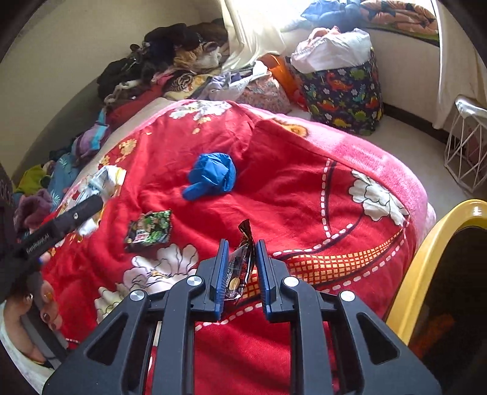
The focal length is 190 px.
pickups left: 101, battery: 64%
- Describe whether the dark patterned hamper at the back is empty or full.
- The hamper is full, with things piled up to its top.
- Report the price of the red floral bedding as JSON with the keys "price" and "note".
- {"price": null, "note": "The price can't be told from the photo."}
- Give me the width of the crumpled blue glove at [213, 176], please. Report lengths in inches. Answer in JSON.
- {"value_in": 2.4}
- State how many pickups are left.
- There are 101 pickups left.
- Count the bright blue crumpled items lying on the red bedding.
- There is one bright blue crumpled item on the red bedding.
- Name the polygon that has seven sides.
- A heptagon
